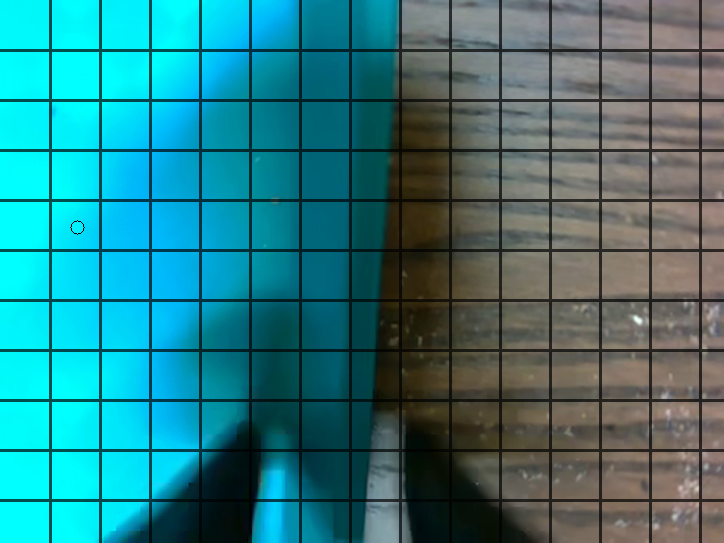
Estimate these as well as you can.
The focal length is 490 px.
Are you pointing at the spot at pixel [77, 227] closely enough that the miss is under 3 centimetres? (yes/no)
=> no
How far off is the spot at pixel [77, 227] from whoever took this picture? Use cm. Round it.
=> 9 centimetres
